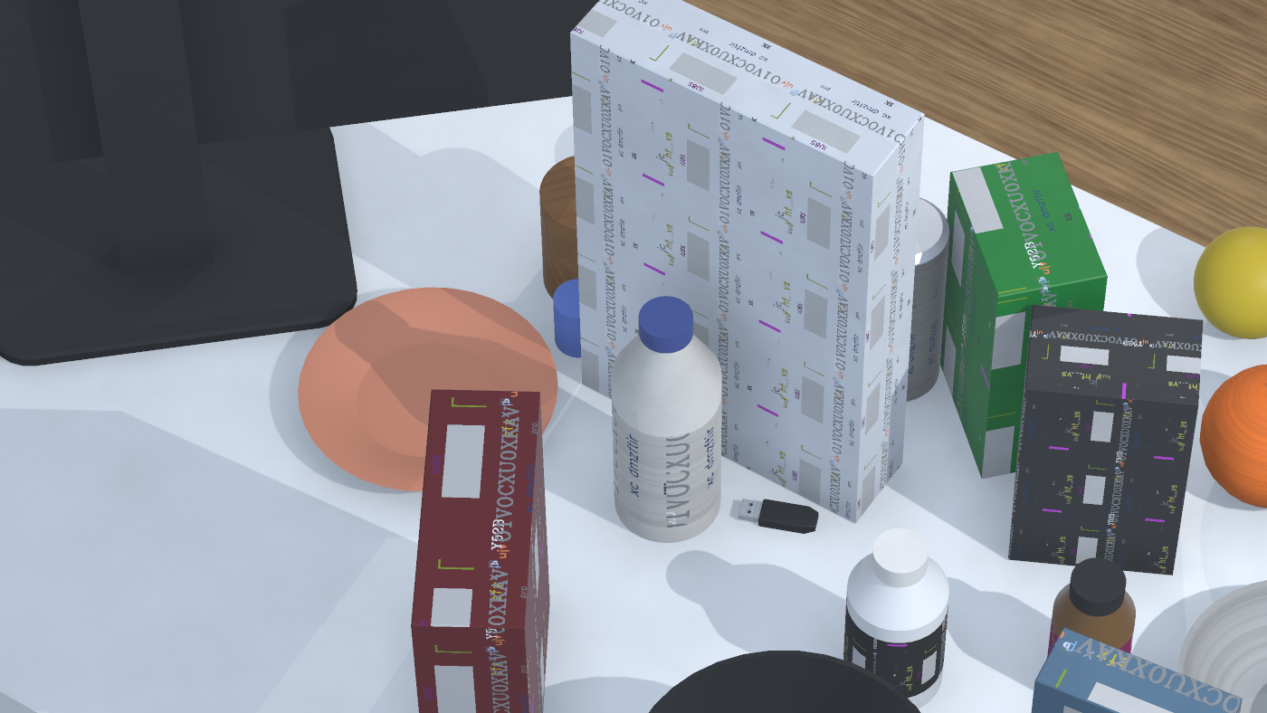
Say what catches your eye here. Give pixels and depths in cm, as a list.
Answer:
- box (997, 285): 231.7 cm

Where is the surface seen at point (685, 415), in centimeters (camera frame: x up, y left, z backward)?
(-3.3, -2.9, -232.7)

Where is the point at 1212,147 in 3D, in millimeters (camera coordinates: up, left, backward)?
(175, -483, -3521)

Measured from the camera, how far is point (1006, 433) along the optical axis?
7.916 feet

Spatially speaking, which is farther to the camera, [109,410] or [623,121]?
[109,410]

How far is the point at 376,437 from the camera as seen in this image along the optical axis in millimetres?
2462

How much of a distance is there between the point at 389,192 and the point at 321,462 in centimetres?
21.0

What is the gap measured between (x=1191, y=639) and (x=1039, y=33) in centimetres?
134.7

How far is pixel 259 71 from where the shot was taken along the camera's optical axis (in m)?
2.45

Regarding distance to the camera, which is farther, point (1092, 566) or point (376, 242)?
point (376, 242)

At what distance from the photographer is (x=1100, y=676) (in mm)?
2146

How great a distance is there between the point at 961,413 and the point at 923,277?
11.2 cm

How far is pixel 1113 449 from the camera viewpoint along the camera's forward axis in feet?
7.59

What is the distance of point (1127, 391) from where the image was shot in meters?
2.28

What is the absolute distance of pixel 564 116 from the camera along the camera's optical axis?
8.603ft

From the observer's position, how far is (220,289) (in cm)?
252.5

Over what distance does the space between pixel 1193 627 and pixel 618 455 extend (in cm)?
33.5
